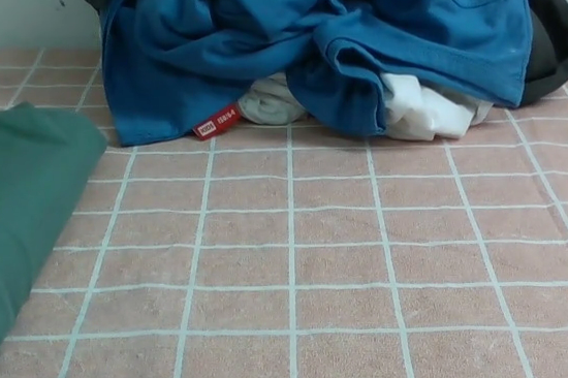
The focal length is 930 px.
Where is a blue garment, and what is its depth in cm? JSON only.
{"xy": [336, 5], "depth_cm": 57.9}
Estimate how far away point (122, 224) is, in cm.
51.8
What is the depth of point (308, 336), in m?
0.424
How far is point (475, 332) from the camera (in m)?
0.423
